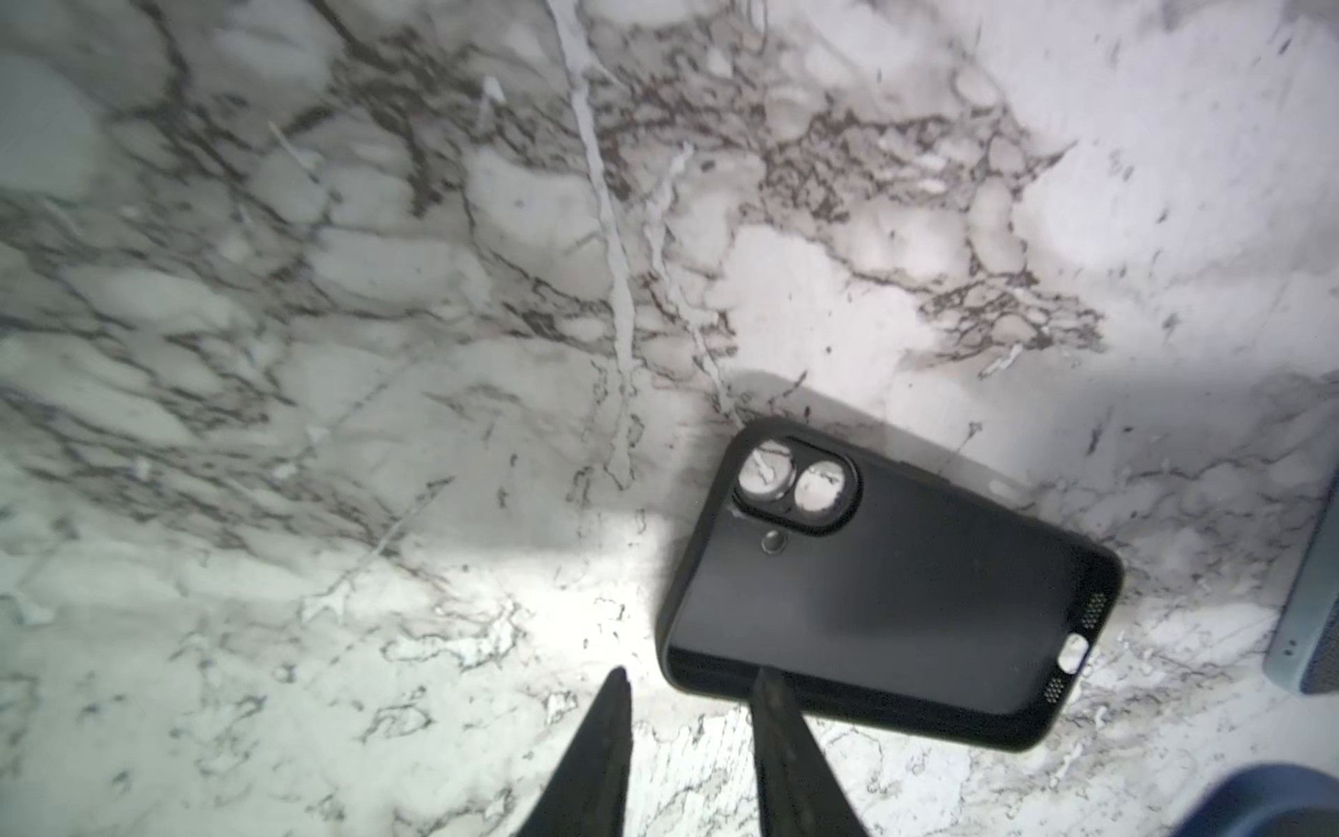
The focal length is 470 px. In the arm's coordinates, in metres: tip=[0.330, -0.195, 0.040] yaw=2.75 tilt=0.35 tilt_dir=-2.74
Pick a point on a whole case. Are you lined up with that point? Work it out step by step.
Whole case: at (890, 600)
Where the gripper would land: (650, 600)
Offset right in the image ≈ 0.076 m
Offset up in the image ≈ -0.011 m
Image right, in the arm's axes = (cos(yaw), sin(yaw)) = (cos(2.75), sin(2.75)) = (-0.924, 0.382)
Image up, in the arm's axes = (-sin(yaw), cos(yaw)) = (-0.382, -0.924)
Move = offset right × image right + offset up × image up = 0.076 × (-0.924, 0.382) + (-0.011) × (-0.382, -0.924) = (-0.066, 0.039) m
Goal = tip + move = (0.330, -0.195) + (-0.066, 0.039) = (0.264, -0.156) m
Length of the move = √((-0.066)² + 0.039²) = 0.077 m
Lined up (within 0.02 m)? 0.077 ≥ 0.02, so no
